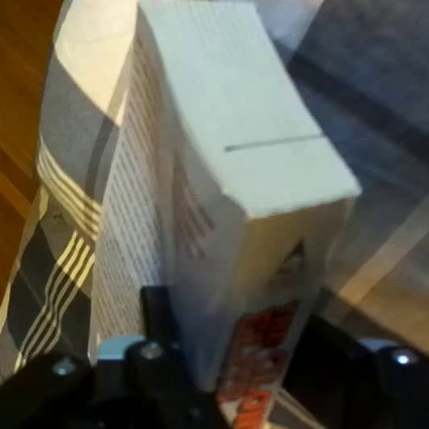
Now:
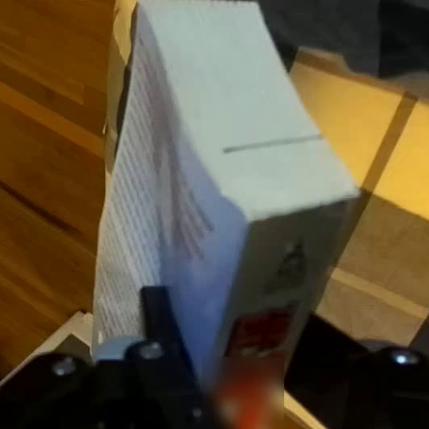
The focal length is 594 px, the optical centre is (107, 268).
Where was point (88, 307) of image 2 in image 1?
out of view
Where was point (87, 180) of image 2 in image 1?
[16, 243]
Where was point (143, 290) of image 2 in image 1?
on the gripper
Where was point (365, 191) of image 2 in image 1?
hidden
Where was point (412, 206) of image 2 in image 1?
hidden
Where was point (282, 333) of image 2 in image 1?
on the gripper
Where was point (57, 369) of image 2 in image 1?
on the gripper
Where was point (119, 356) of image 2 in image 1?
on the gripper
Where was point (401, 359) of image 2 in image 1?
on the gripper
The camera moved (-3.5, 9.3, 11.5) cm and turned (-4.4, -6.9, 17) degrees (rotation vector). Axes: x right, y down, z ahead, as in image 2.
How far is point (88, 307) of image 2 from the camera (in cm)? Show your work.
Match in image 1: out of view, so can't triangulate
Depth: about 216.1 cm
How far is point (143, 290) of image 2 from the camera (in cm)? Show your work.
Match in image 1: it moves with the camera, so can't triangulate
Depth: about 16.4 cm
